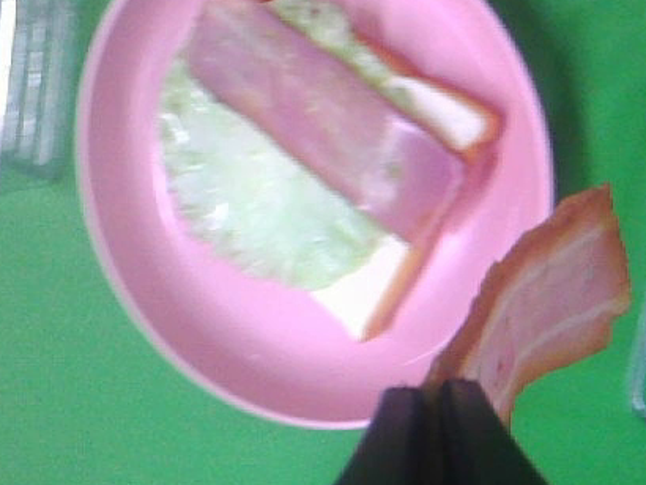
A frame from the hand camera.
The distance between the lens and the reddish-pink bacon strip at pixel x=262, y=68 is 309 mm.
A gripper closing on the reddish-pink bacon strip at pixel x=262, y=68 needs an opening of about 41 mm.
